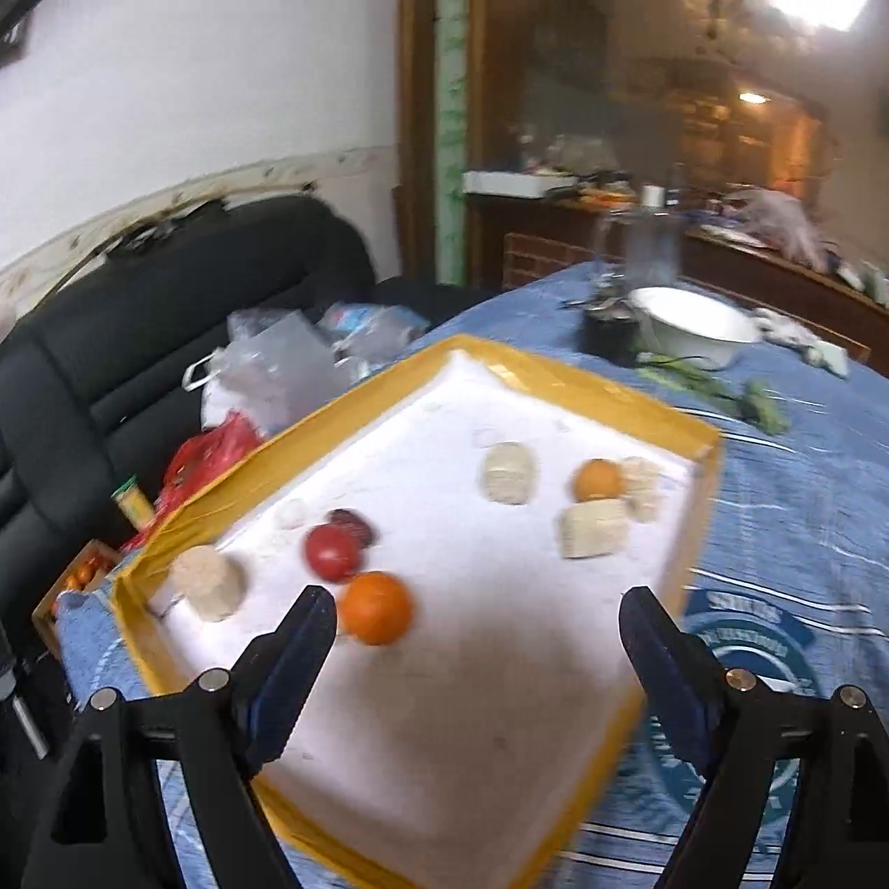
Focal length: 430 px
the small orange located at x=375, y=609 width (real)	3.4 centimeters
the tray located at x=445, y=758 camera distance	15.6 centimeters
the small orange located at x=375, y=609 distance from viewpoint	18.4 centimeters
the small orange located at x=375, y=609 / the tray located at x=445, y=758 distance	7.4 centimeters
